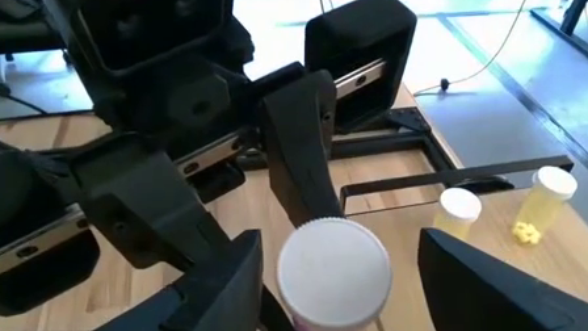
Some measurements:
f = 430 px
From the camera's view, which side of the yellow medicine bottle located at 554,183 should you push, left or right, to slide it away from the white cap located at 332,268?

left

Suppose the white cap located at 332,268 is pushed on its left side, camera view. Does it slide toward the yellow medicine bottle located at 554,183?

yes

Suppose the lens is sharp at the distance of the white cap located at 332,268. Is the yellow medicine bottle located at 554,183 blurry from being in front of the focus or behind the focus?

behind the focus

